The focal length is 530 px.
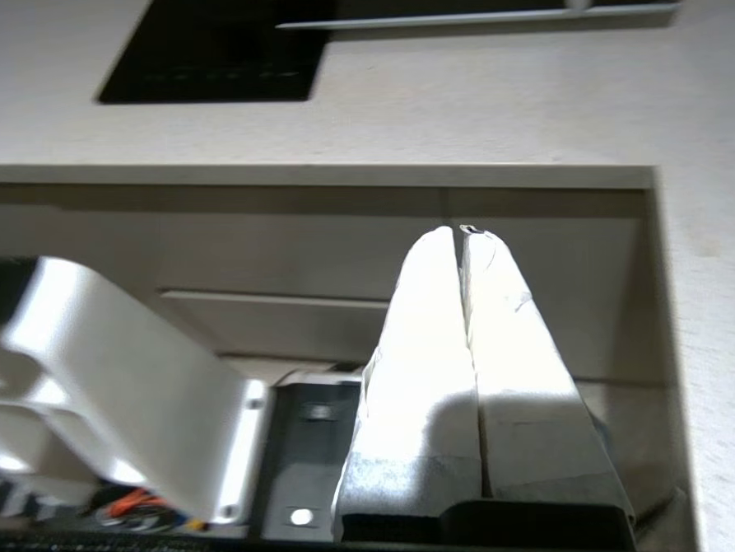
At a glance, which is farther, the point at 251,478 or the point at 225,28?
the point at 225,28

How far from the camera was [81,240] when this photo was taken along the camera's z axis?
2.911ft

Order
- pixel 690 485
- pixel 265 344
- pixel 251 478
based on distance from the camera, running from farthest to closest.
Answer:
pixel 265 344, pixel 251 478, pixel 690 485

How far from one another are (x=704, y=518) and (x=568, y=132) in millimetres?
379

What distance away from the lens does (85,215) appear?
0.80 meters

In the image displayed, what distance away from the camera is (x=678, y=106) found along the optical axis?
0.53m

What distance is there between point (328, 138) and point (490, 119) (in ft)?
0.62

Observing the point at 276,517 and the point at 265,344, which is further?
the point at 265,344

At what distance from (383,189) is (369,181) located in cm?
3.5

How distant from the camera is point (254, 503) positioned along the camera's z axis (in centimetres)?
51.4

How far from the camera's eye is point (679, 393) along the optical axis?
40.4cm

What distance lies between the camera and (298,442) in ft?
1.76

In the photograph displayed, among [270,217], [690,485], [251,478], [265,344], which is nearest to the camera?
[690,485]

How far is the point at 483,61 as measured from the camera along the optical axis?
63.0cm

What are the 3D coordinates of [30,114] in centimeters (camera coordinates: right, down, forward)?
(-50.0, -24.0, 81.7)

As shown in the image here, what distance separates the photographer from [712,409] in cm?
38.9

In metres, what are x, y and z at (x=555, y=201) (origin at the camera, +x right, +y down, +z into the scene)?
(0.216, -0.085, 0.591)

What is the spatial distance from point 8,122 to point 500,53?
2.362 ft

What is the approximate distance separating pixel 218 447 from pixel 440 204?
0.36 metres

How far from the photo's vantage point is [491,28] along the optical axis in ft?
2.15

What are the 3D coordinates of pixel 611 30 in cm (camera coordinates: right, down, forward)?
(29.1, -29.3, 60.7)

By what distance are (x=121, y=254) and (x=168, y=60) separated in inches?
12.91

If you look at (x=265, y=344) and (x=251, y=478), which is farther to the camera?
(x=265, y=344)
